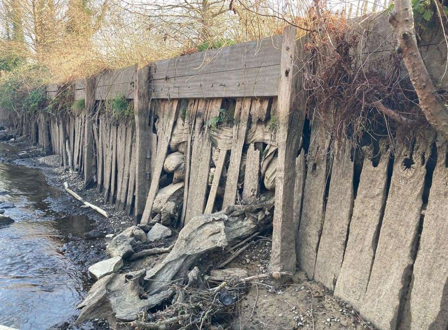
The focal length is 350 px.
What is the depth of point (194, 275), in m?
3.494
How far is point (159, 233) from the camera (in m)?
5.047
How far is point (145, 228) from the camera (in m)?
5.340
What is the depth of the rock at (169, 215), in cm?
524.2
